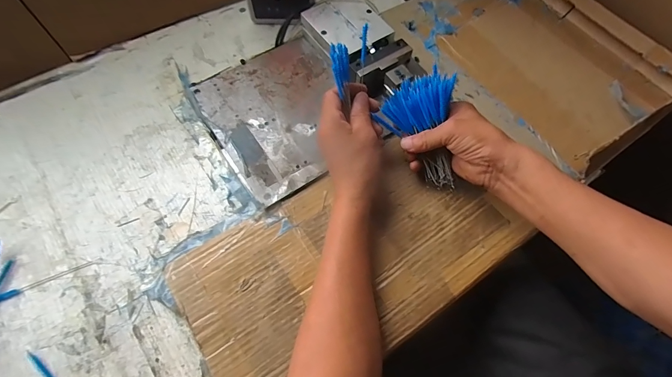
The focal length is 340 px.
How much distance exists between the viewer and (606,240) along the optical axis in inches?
12.09

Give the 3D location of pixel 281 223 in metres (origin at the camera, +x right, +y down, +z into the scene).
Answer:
(-0.066, 0.043, 0.412)

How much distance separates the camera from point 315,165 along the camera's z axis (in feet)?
1.45

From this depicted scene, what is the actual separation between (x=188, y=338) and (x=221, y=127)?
10.49 inches

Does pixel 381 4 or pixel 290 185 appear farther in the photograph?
pixel 381 4

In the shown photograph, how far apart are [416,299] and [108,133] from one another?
0.47m

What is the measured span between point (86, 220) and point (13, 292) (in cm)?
10.0

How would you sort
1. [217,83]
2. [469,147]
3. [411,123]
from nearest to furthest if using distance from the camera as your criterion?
1. [469,147]
2. [411,123]
3. [217,83]

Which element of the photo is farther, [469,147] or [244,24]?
[244,24]

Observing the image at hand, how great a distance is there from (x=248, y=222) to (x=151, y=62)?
12.79 inches

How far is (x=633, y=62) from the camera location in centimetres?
53.5

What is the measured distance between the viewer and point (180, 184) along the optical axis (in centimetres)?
44.0

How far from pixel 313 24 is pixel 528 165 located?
35.7cm

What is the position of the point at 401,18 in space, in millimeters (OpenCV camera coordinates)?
(114, -296, 583)

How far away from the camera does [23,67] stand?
0.55m

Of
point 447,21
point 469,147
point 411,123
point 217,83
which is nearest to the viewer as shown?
point 469,147

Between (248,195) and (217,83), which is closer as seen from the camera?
(248,195)

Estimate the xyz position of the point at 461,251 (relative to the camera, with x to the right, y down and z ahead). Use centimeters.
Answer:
(15.3, 7.7, 40.4)

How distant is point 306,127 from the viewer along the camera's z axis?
467 millimetres

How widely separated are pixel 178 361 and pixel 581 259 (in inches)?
16.75

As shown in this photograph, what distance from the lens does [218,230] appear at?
41.0cm

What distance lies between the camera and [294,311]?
1.211ft

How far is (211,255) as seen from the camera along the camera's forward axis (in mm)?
393
